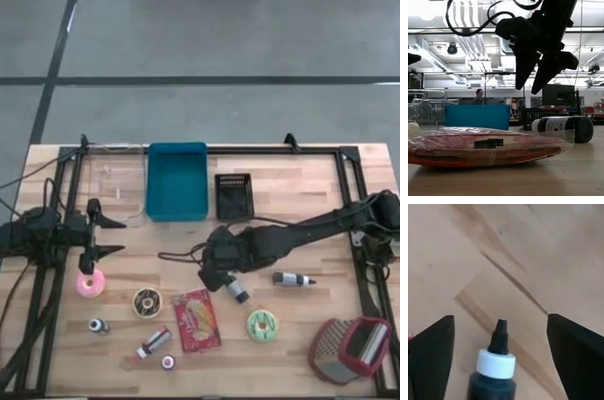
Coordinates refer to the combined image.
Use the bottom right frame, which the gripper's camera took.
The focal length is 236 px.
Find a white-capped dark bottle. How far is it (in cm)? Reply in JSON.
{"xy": [490, 383], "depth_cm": 15.8}
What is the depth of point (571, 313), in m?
0.19
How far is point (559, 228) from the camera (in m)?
0.19
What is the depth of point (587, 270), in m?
0.19
